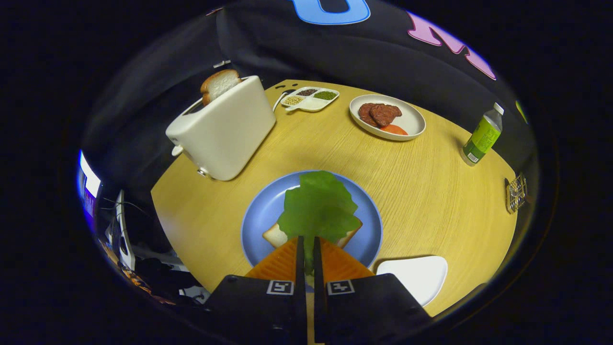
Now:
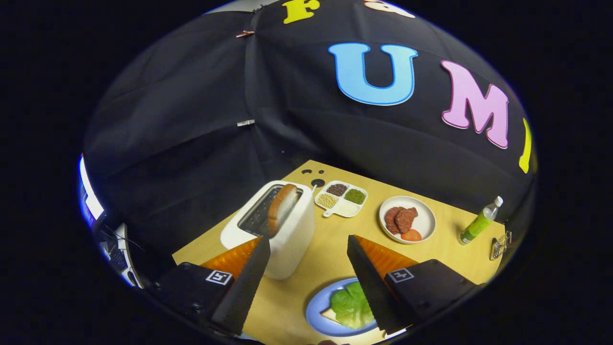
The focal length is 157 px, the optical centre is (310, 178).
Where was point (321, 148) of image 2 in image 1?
[297, 69]
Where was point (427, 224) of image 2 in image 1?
[415, 124]
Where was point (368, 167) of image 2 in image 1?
[345, 77]
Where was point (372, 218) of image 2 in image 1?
[343, 112]
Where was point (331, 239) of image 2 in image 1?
[292, 132]
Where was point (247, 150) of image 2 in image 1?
hidden
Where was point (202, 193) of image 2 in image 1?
hidden
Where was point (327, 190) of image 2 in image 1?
[296, 94]
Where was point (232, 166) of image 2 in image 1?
hidden
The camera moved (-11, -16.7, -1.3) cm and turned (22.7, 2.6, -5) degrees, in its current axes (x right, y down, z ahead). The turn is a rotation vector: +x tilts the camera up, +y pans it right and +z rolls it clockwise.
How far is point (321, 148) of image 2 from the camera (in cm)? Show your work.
Match in image 1: (297, 69)
Lens distortion: too large to triangulate
Estimated depth ≈ 74.9 cm
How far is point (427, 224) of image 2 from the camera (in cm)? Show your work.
Match in image 1: (415, 124)
Lens distortion: too large to triangulate
Estimated depth ≈ 37.9 cm
